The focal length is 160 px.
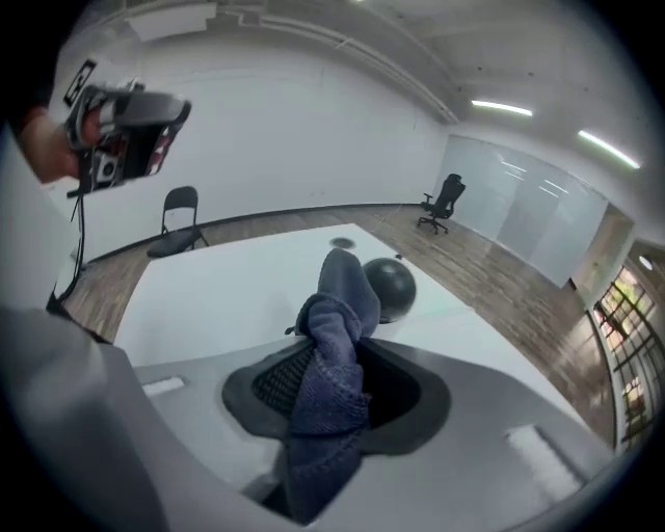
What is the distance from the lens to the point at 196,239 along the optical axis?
1.000m

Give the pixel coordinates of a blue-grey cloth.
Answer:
(338, 357)

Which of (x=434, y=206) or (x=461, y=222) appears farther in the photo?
(x=461, y=222)

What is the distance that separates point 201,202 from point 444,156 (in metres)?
5.401

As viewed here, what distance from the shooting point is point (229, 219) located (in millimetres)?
2162

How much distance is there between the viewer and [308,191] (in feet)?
8.311

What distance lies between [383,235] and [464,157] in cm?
331.9

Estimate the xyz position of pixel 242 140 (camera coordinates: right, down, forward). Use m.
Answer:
(-1.334, -1.757, 1.638)

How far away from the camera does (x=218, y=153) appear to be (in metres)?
1.579

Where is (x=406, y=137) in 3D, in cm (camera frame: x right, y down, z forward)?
(146.6, -275.2, 263.0)

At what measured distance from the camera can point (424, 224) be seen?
283.2 cm

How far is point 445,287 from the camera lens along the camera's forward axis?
1417mm

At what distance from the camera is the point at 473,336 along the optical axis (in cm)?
19.2

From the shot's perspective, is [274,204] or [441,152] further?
[441,152]

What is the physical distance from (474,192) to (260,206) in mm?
4629

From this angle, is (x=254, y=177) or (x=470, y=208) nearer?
(x=254, y=177)

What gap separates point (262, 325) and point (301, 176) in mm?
2704

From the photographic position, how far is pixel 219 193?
1.894m
